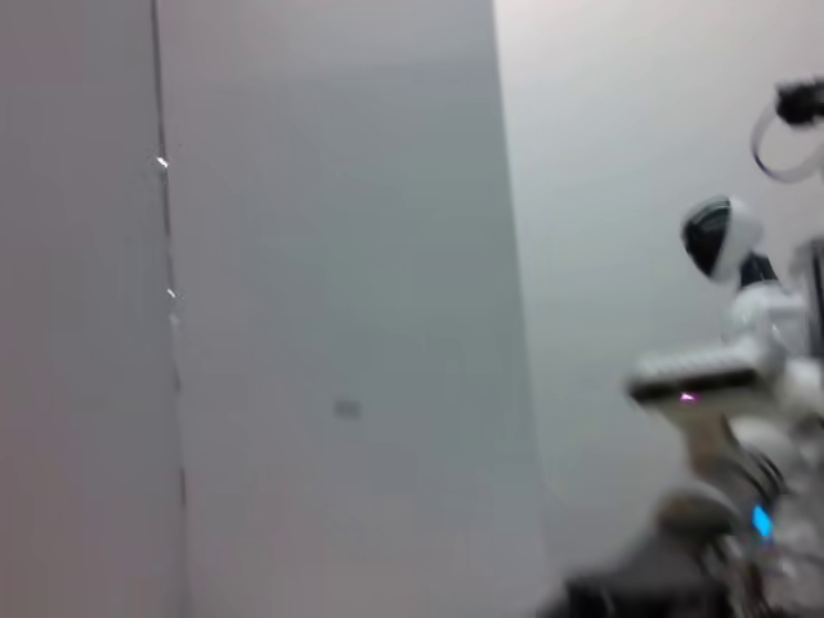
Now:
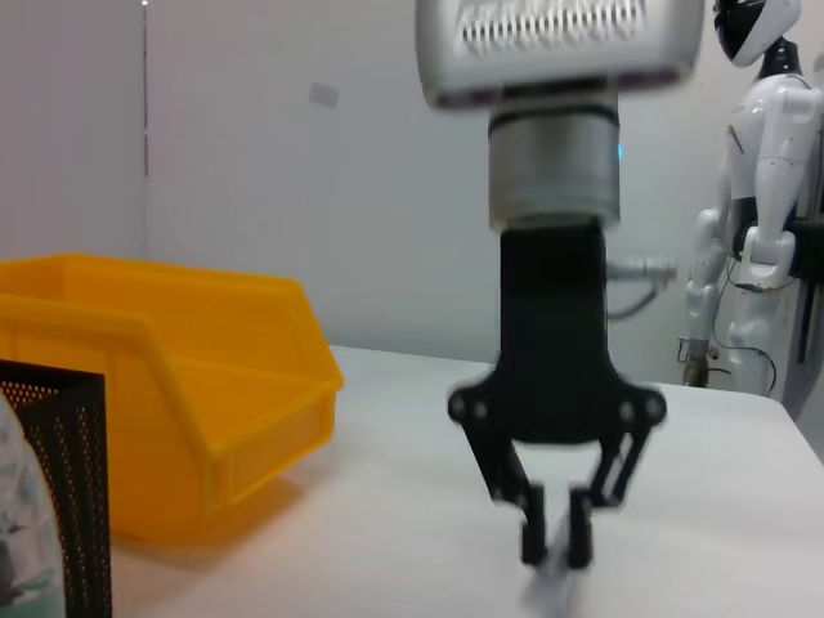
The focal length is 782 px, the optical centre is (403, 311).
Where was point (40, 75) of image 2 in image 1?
[89, 452]
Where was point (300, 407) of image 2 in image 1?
out of view
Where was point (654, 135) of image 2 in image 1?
[652, 350]
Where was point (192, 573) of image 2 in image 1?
out of view
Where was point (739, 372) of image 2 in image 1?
[800, 587]
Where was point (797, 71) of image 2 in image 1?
[773, 279]
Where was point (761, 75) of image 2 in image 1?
[740, 286]
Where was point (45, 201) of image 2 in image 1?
[97, 573]
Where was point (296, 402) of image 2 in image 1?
out of view
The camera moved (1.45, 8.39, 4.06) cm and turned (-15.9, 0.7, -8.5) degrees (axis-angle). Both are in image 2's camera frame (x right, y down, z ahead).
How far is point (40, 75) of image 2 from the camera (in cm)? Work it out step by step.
Match in image 1: (89, 452)
Lens distortion: small
Corrected for the turn = (89, 452) rotated by (15.9, -0.7, 8.5) degrees = (77, 185)
Shift in y = 185 - 75 = 110 px
Pixels from centre = 185 - 311 = -126 px
Depth = (focal length * move down - pixels from centre * move ahead) / shift = (782 * 8.39 - (-126) * 4.06) / 110 = (6560.98 - (-511.56)) / 110 = 7072.54 / 110 = 64.3 cm
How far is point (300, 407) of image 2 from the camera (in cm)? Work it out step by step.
Match in image 1: out of view, so can't triangulate
Depth ~ 43.1 cm
